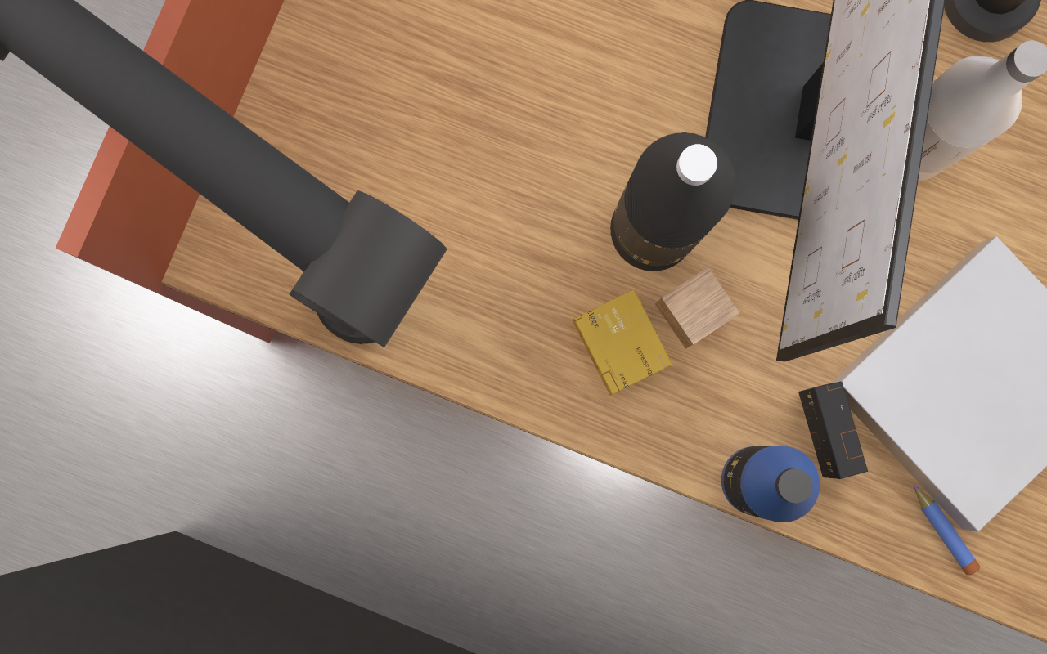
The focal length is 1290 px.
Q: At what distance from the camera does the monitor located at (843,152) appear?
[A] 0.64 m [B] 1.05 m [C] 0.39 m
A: B
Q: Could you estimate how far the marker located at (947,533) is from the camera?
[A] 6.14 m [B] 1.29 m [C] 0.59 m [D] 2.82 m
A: B
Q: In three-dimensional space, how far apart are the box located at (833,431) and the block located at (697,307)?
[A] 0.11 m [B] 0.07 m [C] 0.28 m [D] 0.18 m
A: D
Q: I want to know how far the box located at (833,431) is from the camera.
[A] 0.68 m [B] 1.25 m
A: B
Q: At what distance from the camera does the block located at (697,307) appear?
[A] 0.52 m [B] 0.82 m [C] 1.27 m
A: C
